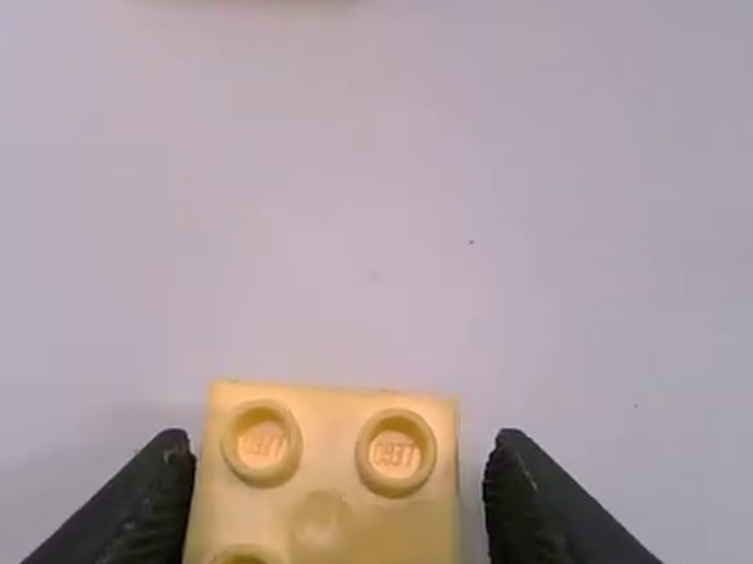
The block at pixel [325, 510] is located 1.0 centimetres from the end effector's fingertips.
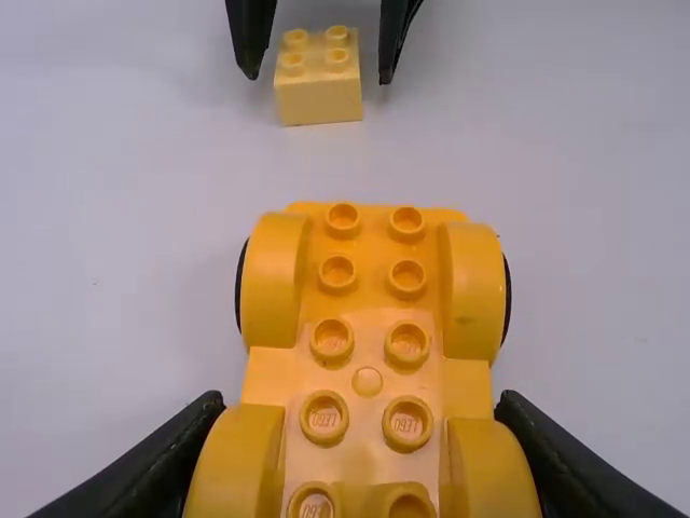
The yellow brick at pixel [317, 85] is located 11.9 centimetres from the end effector's fingertips.
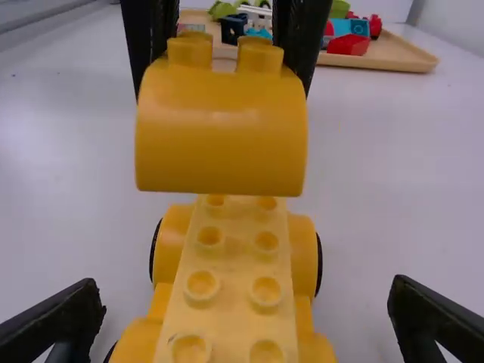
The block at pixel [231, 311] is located 3.1 centimetres from the end effector's fingertips.
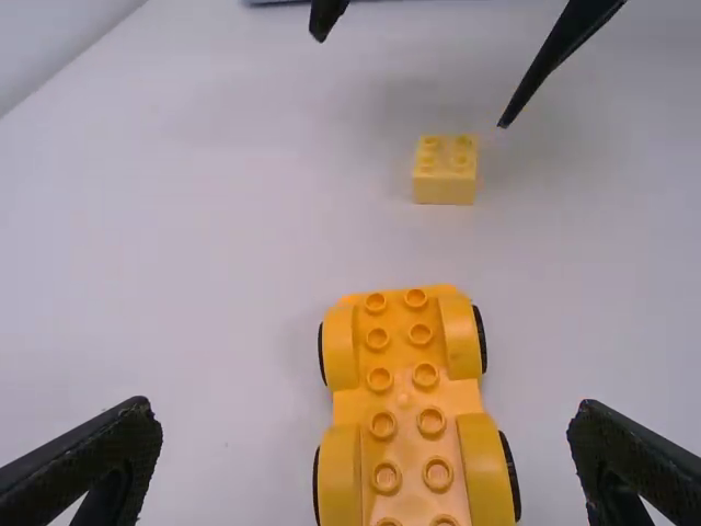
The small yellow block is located 15.0 centimetres from the end effector's fingertips.
